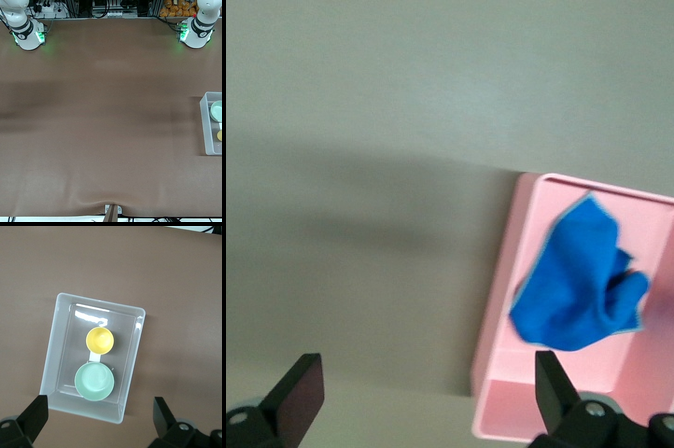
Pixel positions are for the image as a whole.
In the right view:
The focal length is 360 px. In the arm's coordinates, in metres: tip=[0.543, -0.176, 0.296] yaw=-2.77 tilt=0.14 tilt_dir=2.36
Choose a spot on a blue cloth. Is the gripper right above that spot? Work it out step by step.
Blue cloth: at (573, 281)
Spot straight below the gripper: (429, 214)
Offset right in the picture ~ 0.180 m
Offset up in the picture ~ -0.084 m
Picture right, in the arm's axes = (cos(yaw), sin(yaw)) = (cos(-2.77), sin(-2.77)) = (-0.932, -0.363)
Picture up, in the arm's axes = (-sin(yaw), cos(yaw)) = (0.363, -0.932)
Move = offset right * picture right + offset up * picture up = 0.180 * (-0.932, -0.363) + (-0.084) * (0.363, -0.932) = (-0.198, 0.013) m
Target = tip + move = (0.543, -0.176) + (-0.198, 0.013) = (0.345, -0.163) m
Distance to move = sqrt((-0.198)**2 + 0.013**2) = 0.198 m
Lined up (within 0.02 m)? 0.198 >= 0.02, so no
